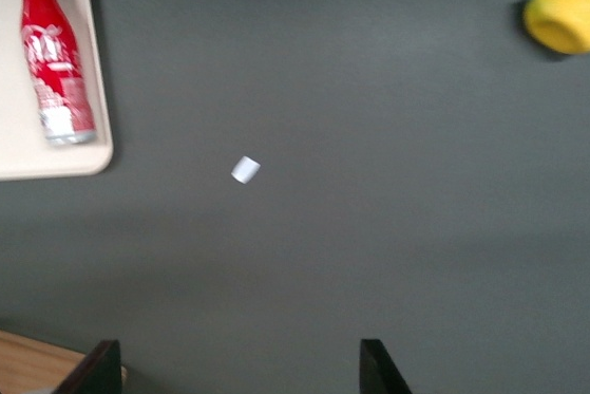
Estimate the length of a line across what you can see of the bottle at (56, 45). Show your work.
Actual size ≈ 5.2 cm
Edges: (25, 54), (76, 41)
Apparent size = √((76 − 25)² + (54 − 41)²) = 53 px
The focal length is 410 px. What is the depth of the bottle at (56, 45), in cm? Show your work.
Depth = focal length × actual size / apparent size = 410 × 5.2 / 53 = 40.2 cm
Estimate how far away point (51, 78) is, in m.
0.418
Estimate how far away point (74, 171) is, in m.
0.484
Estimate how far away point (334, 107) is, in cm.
46.6
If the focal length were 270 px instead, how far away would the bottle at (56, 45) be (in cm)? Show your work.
Depth = focal length × actual size / apparent size = 270 × 5.2 / 53 = 26.5 cm
